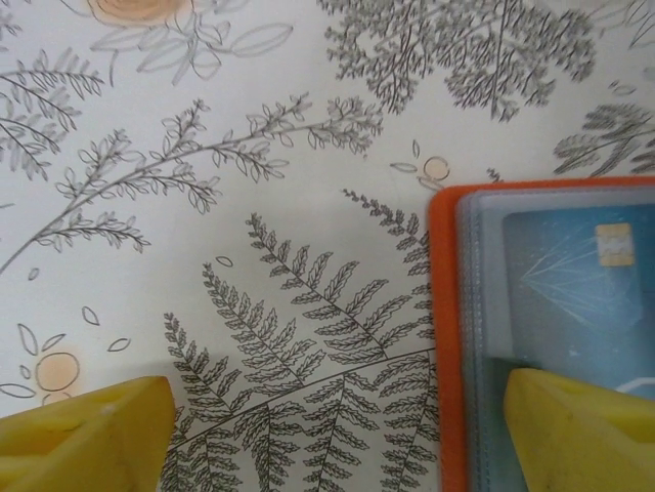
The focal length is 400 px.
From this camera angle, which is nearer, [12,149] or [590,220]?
[590,220]

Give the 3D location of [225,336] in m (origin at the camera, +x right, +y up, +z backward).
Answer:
(-0.030, -0.026, -0.115)

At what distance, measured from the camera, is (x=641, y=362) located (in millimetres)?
98

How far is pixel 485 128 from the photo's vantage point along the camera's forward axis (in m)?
0.12

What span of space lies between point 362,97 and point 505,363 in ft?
0.28

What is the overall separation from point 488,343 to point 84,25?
6.17 inches

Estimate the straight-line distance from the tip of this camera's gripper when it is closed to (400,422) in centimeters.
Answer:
2.8

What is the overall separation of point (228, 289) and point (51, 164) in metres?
0.07

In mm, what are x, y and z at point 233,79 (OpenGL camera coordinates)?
(-30, 52, -124)

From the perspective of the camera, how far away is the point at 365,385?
4.41 inches

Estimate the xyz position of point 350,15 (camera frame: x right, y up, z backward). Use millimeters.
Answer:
(6, 73, -125)

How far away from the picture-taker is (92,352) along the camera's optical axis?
115mm

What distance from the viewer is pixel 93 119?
0.12 metres

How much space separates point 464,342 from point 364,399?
32 millimetres

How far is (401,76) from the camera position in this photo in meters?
0.12

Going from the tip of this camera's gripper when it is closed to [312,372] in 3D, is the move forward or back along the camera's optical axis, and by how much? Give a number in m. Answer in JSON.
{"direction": "forward", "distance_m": 0.019}

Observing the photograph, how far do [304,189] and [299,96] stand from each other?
0.03 meters

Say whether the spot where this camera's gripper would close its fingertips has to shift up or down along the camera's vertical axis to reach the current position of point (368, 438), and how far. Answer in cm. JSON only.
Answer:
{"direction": "down", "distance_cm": 1.9}

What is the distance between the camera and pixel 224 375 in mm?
113

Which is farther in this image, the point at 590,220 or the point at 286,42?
the point at 286,42

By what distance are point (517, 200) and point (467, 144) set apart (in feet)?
0.08

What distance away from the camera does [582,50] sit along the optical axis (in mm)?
121

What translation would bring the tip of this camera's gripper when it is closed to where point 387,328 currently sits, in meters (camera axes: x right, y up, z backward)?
(0.014, 0.011, -0.020)

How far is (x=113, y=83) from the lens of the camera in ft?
0.41
